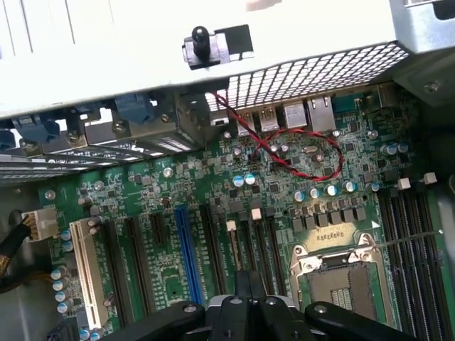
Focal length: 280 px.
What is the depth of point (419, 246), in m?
0.23
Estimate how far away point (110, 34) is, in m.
0.25
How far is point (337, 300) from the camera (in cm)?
22.9
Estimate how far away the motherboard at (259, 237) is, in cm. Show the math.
Physical size ≈ 31.7 cm
Endpoints: (56, 269), (436, 210)
Size in the image = √((436 − 56)² + (269 − 210)²) = 385 px
Depth = focal length × physical size / size in the image = 280 × 31.7 / 385 = 23.1 cm
